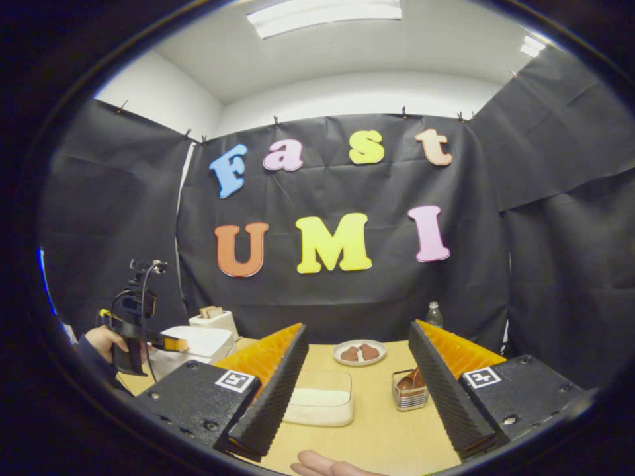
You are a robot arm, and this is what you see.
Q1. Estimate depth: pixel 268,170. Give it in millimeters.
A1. That's 1116 millimeters.

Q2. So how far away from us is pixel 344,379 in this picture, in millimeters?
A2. The camera is 506 millimeters from pixel 344,379.

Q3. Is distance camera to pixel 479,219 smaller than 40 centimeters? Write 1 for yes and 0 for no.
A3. 0

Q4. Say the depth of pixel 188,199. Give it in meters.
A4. That's 1.113 meters.

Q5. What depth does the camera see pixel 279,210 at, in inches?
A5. That's 42.5 inches.

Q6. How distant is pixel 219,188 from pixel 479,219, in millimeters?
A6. My estimate is 1467 millimeters.

